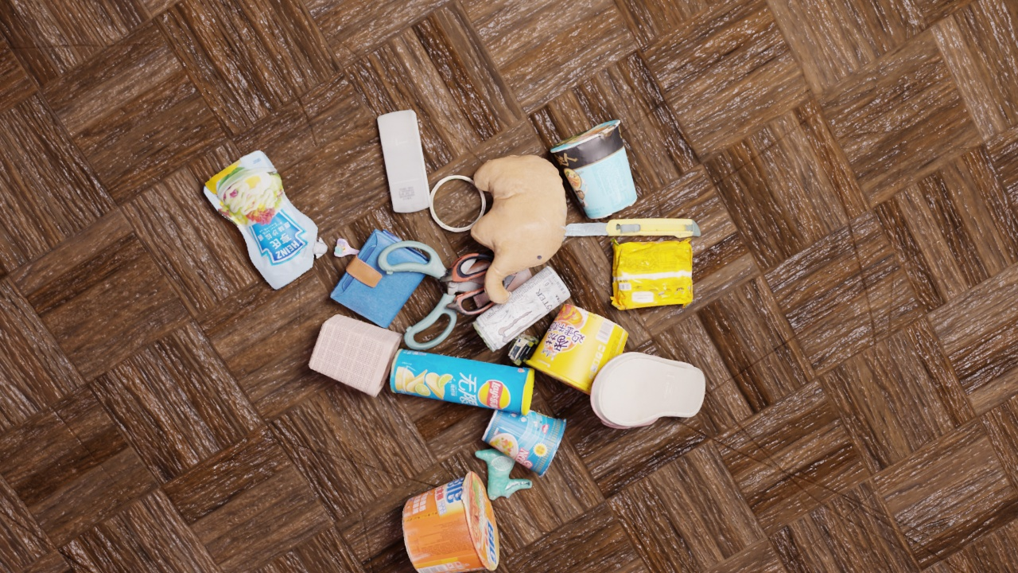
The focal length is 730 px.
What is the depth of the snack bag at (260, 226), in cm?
110.0
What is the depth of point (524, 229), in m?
1.023
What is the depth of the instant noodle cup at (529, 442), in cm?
114.1
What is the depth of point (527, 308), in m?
1.065
